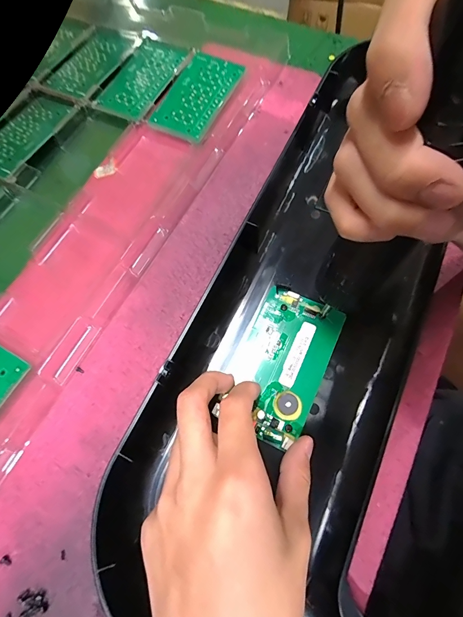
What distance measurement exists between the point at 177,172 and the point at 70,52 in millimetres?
227

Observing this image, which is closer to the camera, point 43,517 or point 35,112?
point 43,517

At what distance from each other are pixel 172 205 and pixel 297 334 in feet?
0.530

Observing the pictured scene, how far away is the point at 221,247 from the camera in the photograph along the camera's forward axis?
28.8cm

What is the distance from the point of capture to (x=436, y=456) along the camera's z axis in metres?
0.371

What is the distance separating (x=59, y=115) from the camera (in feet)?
1.129

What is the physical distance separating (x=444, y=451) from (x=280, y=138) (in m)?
0.378

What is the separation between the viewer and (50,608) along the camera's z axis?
200 mm

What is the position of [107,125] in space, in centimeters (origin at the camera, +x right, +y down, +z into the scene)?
(-12.9, -19.0, 34.6)

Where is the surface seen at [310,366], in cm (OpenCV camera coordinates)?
(5.6, 4.1, 23.8)

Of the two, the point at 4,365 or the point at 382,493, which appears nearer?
the point at 382,493

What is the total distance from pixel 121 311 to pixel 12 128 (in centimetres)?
24.5

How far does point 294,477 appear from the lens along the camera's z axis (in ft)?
0.621

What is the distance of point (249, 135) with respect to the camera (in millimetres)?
329

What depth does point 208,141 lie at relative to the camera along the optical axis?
0.320 metres

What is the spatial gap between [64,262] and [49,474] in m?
0.166

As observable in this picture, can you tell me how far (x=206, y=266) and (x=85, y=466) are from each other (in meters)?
0.172

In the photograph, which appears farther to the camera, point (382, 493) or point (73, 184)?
point (73, 184)

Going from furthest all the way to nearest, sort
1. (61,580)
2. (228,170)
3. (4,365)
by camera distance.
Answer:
1. (228,170)
2. (4,365)
3. (61,580)

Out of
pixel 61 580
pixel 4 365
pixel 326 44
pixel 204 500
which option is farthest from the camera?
pixel 326 44

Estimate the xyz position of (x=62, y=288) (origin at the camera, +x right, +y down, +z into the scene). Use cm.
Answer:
(-14.2, -1.7, 28.1)

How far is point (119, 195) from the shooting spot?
310 mm

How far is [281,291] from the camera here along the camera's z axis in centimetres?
25.8
